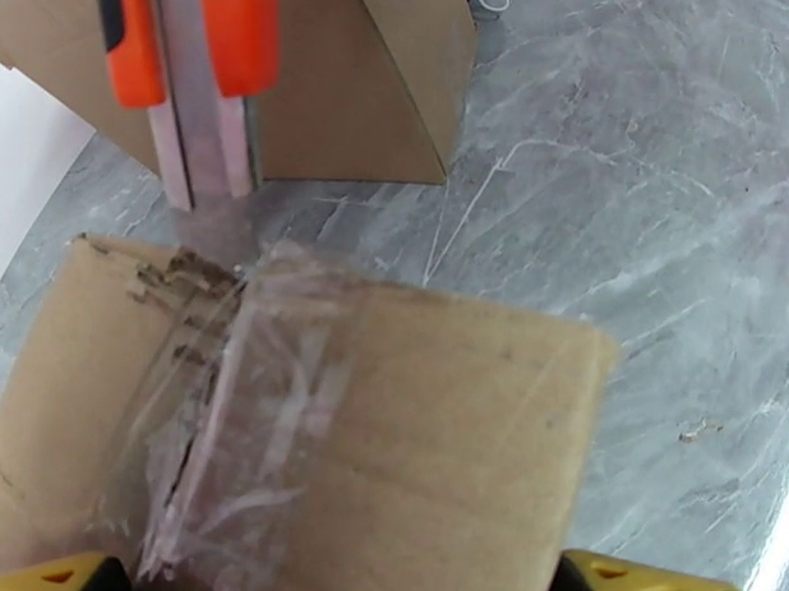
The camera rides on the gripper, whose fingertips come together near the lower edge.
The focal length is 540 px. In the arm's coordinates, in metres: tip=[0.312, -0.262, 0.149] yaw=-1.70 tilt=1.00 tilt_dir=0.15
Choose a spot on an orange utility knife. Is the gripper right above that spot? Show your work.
Orange utility knife: at (222, 36)
Spot straight below the gripper: (350, 585)
Gap right in the image: about 0.004 m
Gap up in the image: about 0.073 m
Image right, in the arm's axes = (cos(yaw), sin(yaw)) = (cos(-1.70), sin(-1.70)) = (-0.129, -0.992)
Image up, in the arm's axes = (-sin(yaw), cos(yaw)) = (0.992, -0.129)
Move = gap right * image right + gap up * image up = 0.004 * (-0.129, -0.992) + 0.073 * (0.992, -0.129) = (0.072, -0.013) m
Target = tip + move = (0.312, -0.262) + (0.072, -0.013) = (0.384, -0.275) m
Length of the move = sqrt(0.072^2 + (-0.013)^2) = 0.073 m
Lined up (within 0.02 m)? 0.073 >= 0.02, so no
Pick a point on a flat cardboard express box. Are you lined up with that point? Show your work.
Flat cardboard express box: at (413, 457)
Spot straight below the gripper: (350, 585)
Gap right in the image: about 0.017 m
Gap up in the image: about 0.020 m
Image right, in the arm's axes = (cos(yaw), sin(yaw)) = (cos(-1.70), sin(-1.70)) = (-0.129, -0.992)
Image up, in the arm's axes = (-sin(yaw), cos(yaw)) = (0.992, -0.129)
Move = gap right * image right + gap up * image up = 0.017 * (-0.129, -0.992) + 0.020 * (0.992, -0.129) = (0.018, -0.019) m
Target = tip + move = (0.312, -0.262) + (0.018, -0.019) = (0.330, -0.281) m
Length of the move = sqrt(0.018^2 + (-0.019)^2) = 0.026 m
Lined up (within 0.02 m)? 0.026 >= 0.02, so no
